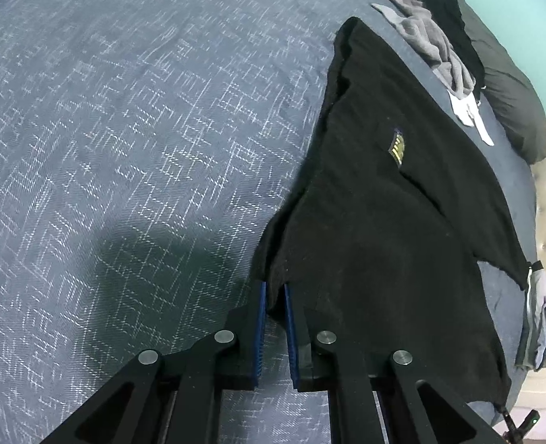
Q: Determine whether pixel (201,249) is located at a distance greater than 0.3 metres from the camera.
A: No.
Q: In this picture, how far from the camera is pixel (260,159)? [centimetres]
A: Close to 16.2 centimetres.
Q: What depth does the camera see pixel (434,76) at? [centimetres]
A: Roughly 36.5 centimetres.
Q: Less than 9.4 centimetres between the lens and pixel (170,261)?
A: No.
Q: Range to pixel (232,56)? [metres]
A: Roughly 0.166 metres from the viewpoint.
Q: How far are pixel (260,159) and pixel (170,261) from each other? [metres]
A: roughly 0.086 metres
